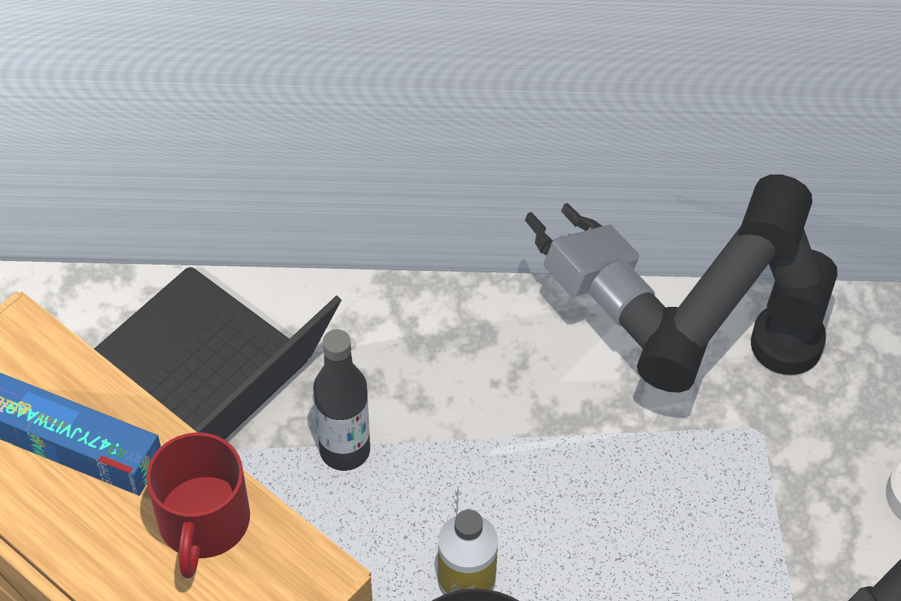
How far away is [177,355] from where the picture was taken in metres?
2.228

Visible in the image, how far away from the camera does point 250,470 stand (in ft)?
7.064

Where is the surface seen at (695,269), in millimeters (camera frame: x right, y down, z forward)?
(326, -41, 2455)

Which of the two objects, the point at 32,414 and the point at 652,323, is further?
the point at 652,323

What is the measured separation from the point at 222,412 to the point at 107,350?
299mm

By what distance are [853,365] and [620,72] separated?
464 mm

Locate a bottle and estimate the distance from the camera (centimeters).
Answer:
(467, 553), 197.3 centimeters

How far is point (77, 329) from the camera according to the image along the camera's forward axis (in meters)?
2.264

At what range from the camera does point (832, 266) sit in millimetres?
2153

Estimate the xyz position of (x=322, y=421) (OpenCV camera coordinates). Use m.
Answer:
(-0.144, 0.137, 2.078)

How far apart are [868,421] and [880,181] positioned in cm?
30.8

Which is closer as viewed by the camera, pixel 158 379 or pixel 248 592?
pixel 248 592

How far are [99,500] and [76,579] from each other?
7.8 centimetres

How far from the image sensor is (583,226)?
2.220 meters

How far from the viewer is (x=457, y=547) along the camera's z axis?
1.974 metres

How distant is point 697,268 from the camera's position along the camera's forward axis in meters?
2.453

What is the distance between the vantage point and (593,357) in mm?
2247

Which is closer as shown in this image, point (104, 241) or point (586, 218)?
point (586, 218)
